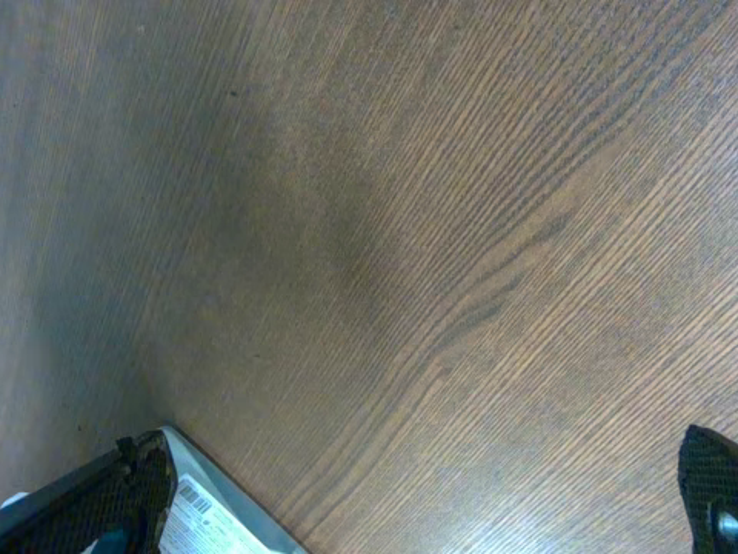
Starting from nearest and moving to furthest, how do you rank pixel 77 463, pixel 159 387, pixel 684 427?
pixel 684 427 → pixel 159 387 → pixel 77 463

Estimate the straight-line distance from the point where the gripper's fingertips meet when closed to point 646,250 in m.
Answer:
0.16

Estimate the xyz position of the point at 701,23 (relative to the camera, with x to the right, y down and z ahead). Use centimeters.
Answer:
(12.7, -9.7, 17.8)

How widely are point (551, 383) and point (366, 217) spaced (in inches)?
4.92

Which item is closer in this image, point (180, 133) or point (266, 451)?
point (180, 133)

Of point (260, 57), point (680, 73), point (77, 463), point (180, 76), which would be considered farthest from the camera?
point (77, 463)

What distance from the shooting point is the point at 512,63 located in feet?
0.69

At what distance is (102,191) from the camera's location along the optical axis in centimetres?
34.2

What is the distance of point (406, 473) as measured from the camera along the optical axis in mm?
290

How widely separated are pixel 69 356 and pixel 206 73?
25.1 centimetres

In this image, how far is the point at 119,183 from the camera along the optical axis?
1.096 ft

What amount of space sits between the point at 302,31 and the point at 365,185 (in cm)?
8.2

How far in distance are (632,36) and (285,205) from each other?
0.610 ft

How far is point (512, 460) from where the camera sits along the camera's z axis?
0.846ft

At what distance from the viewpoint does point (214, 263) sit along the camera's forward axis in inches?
12.37

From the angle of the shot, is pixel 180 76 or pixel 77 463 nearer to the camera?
pixel 180 76

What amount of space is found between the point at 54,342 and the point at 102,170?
6.10 inches

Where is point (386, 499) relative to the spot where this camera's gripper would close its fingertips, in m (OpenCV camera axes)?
(0.003, 0.100, 0.206)

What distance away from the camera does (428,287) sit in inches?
10.03

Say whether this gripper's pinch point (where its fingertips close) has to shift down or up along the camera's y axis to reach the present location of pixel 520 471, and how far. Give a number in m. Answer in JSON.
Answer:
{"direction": "down", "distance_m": 0.069}

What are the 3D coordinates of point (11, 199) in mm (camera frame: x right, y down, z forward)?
(-260, -57, 386)

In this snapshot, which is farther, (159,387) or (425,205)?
(159,387)

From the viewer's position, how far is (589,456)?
239 millimetres

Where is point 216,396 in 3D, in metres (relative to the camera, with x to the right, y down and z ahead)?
(-0.101, 0.079, 0.342)

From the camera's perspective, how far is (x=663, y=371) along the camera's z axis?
0.702ft

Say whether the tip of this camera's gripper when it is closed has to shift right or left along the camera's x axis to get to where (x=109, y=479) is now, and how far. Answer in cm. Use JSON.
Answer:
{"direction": "left", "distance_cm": 4.9}

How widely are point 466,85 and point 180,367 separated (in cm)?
25.9
